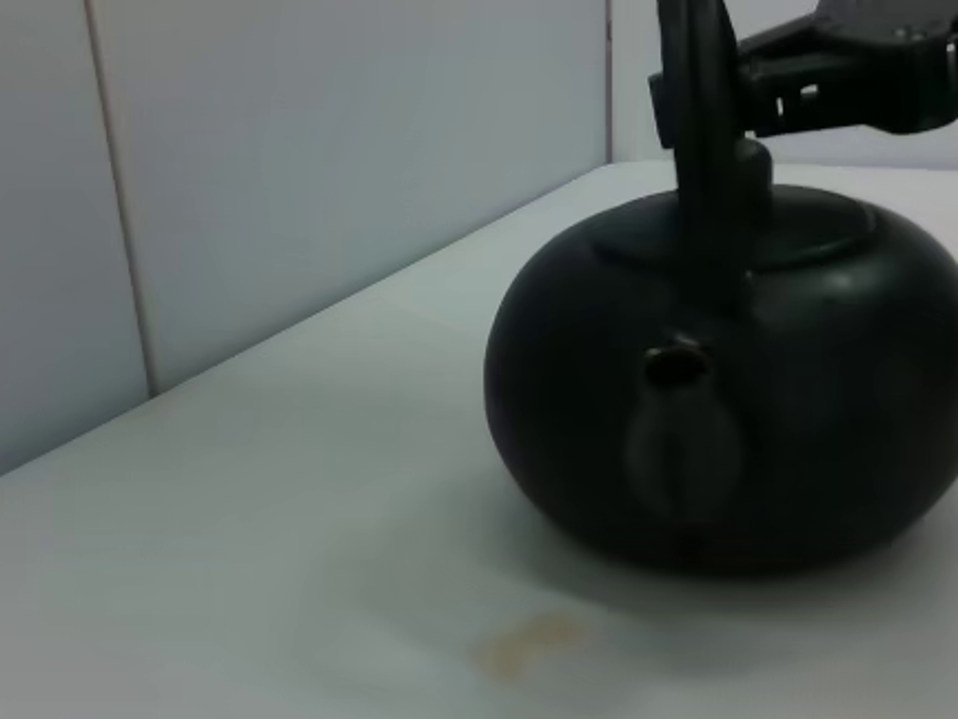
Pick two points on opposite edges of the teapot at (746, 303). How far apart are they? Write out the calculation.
Actual span ≈ 13.9 cm
Endpoints: (709, 575), (785, 26)
Span in the image = sqrt((785 - 709)^2 + (575 - 26)^2) = 554 px
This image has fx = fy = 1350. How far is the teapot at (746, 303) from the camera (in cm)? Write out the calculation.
Depth = focal length * actual span / span in the image = 1350 * 13.9 / 554 = 33.9 cm
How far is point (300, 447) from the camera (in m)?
0.48
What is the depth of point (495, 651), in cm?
34.8
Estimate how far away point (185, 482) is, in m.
0.47
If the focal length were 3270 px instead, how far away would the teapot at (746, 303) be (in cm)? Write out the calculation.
Depth = focal length * actual span / span in the image = 3270 * 13.9 / 554 = 82.0 cm
